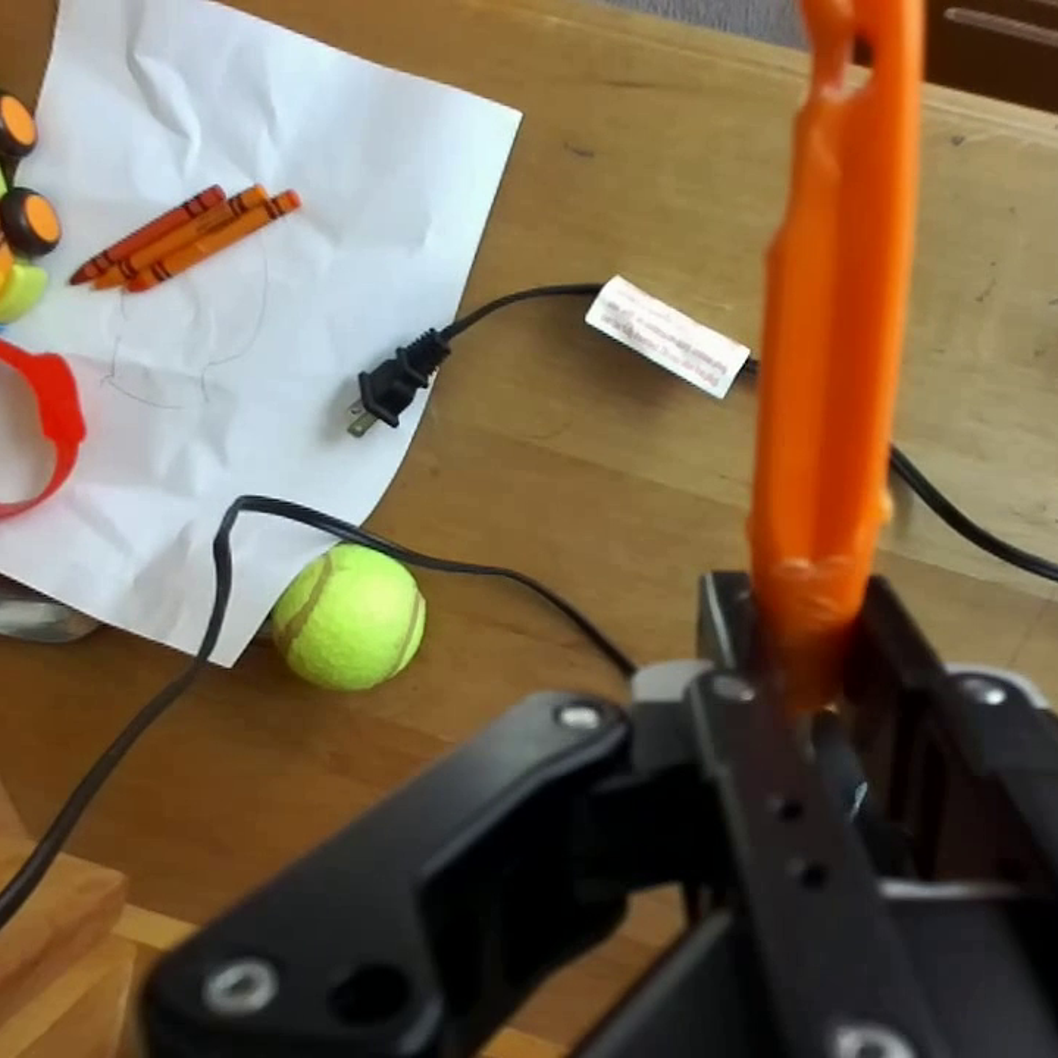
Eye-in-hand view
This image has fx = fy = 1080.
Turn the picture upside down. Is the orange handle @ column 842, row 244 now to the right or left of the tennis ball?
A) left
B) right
A)
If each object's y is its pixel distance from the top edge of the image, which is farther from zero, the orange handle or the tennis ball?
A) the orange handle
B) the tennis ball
B)
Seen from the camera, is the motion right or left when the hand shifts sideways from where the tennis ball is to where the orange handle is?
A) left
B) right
B)
